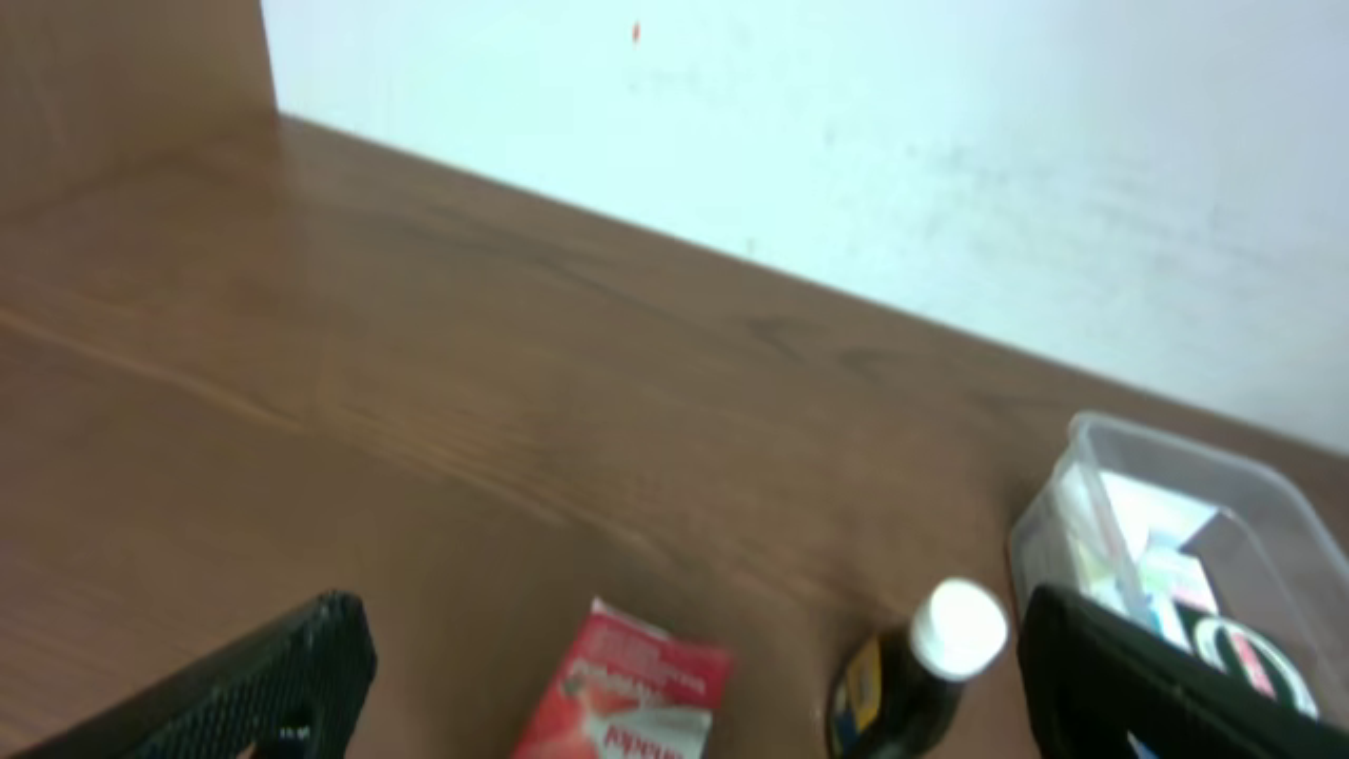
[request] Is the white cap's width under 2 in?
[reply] Yep
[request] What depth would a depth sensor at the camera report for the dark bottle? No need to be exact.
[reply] Depth: 11 in.
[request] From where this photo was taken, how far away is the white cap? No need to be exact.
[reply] About 10 in.
